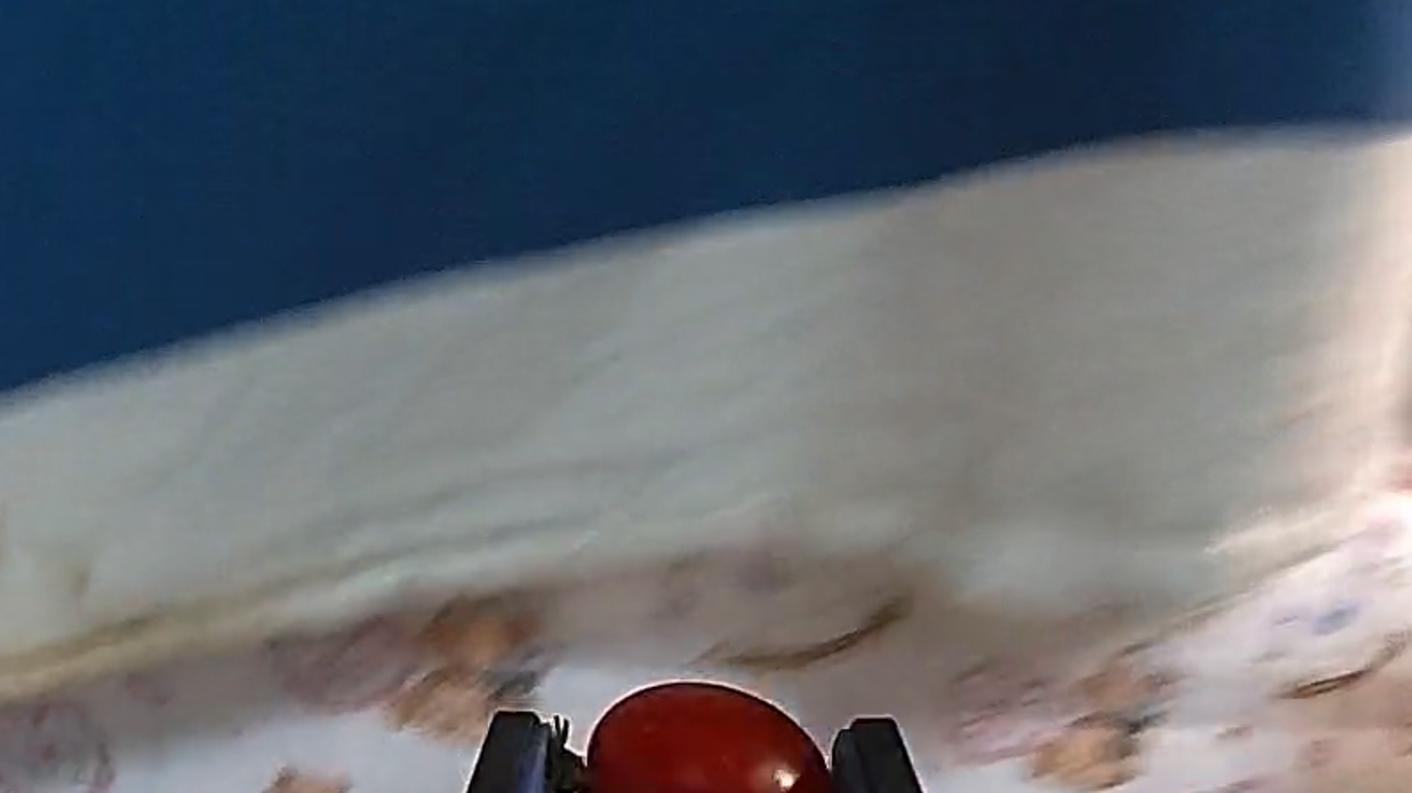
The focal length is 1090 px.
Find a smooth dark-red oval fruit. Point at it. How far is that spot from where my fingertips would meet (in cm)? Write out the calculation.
Where the fingertips would meet: pixel (677, 747), depth ≈ 13.1 cm
Smooth dark-red oval fruit: pixel (710, 788), depth ≈ 11.0 cm
Forward = object depth - fingertip depth = 11.0 - 13.1 = -2.1 cm
Right of the fingertips ≈ 0.3 cm
Down from the fingertips ≈ -0.1 cm
Straight-line distance = sqrt(forward^2 + right^2 + down^2) = sqrt((-2.1)^2 + 0.3^2 + (-0.1)^2) = 2.1 cm
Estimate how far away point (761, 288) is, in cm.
13.9
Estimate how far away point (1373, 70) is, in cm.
8.7
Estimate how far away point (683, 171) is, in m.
0.134
